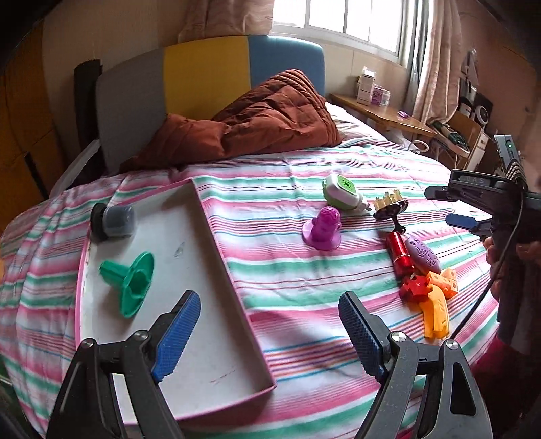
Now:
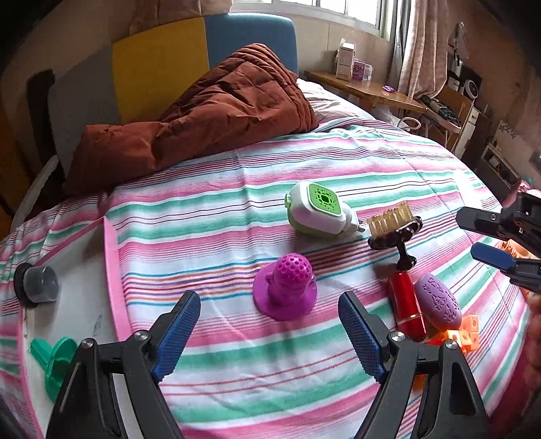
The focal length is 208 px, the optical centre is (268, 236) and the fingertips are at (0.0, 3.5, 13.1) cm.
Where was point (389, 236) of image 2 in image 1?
[386, 208]
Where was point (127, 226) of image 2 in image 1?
[207, 189]
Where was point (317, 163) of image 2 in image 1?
[341, 168]
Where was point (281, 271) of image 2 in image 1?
[323, 213]
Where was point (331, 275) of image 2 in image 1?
[350, 231]
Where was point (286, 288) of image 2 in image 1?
[326, 225]
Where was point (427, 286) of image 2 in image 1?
[413, 242]
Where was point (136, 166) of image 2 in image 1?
[207, 153]
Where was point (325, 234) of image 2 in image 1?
[346, 206]
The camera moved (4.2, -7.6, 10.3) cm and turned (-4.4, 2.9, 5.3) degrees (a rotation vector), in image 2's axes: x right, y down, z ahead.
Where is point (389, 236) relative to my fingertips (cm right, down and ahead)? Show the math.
Match in image 1: (386, 208)
Lens distortion: too large to triangulate
Depth by eye ~ 16.9 cm
Right of the camera ~ 11.1 cm
Down from the camera ~ 0.0 cm
Offset = (right, down, depth) - fingertips = (11.1, 0.0, 16.9) - (0.0, 3.5, 13.1) = (11.1, -3.5, 3.8) cm
Would closing now pinch that exact spot? no
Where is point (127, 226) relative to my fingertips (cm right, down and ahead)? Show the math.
Match in image 1: (207, 189)
Lens distortion: too large to triangulate
Depth by eye ~ 20.0 cm
Right of the camera ~ -16.4 cm
Down from the camera ~ -1.2 cm
Offset = (right, down, depth) - fingertips = (-16.4, -1.2, 20.0) - (0.0, 3.5, 13.1) = (-16.4, -4.7, 6.9) cm
Would closing now pinch that exact spot? no
